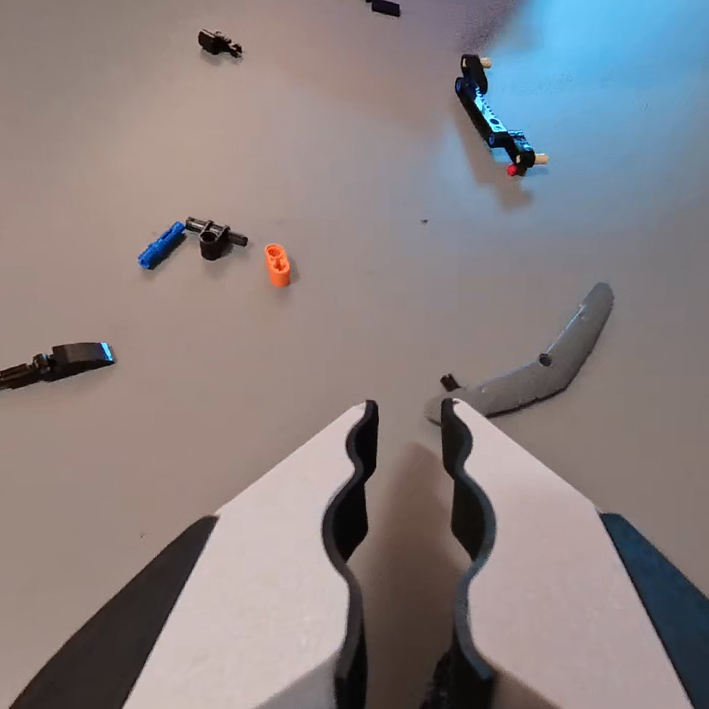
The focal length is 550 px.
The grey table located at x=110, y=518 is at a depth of 0.171 m.
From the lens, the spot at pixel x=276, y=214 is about 0.258 m away.
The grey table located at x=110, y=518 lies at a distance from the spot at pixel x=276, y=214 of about 0.144 m.
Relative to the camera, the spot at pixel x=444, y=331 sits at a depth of 0.230 m.
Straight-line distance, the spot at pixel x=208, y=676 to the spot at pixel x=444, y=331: 0.182 m.
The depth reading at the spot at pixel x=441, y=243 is 0.260 m.
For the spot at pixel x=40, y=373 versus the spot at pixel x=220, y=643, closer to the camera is the spot at pixel x=220, y=643.
